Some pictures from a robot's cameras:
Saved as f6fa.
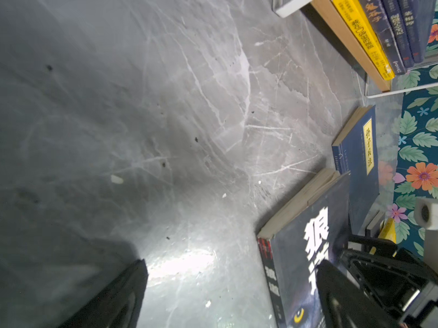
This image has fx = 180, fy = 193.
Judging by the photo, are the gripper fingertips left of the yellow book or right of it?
Left

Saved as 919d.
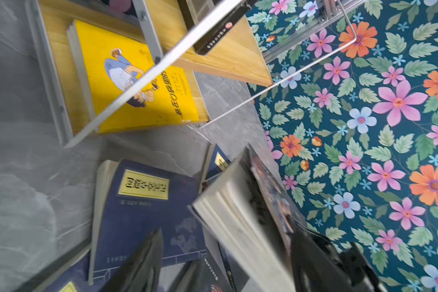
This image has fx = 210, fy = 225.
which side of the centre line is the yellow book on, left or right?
Left

